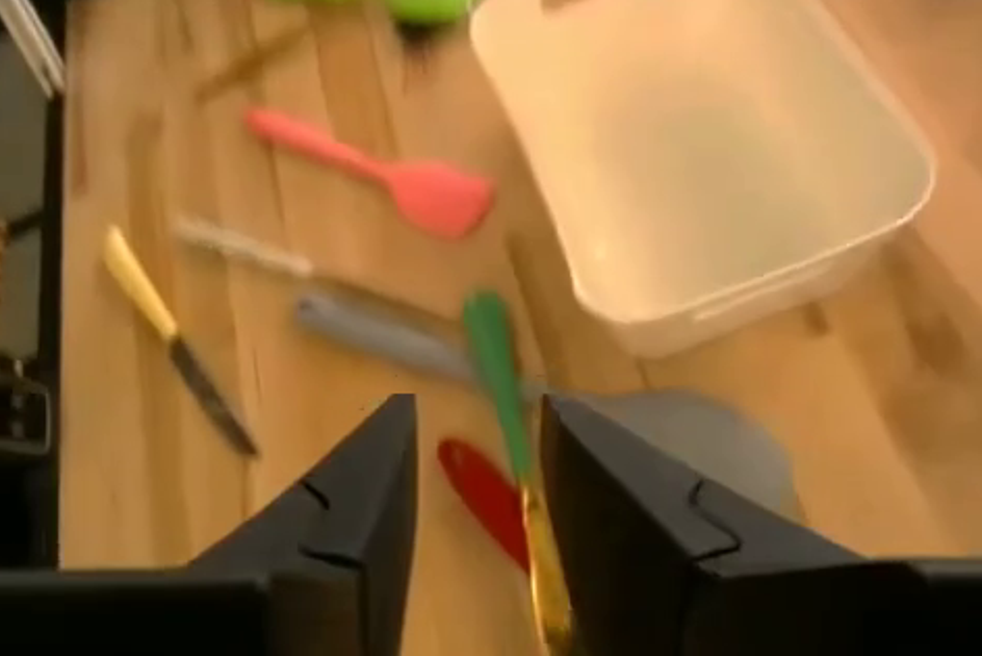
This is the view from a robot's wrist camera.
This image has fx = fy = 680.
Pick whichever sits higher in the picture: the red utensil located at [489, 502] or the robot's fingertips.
The robot's fingertips.
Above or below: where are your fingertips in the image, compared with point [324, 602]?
Above.
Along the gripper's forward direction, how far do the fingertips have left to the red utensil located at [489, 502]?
Around 7.1 in.
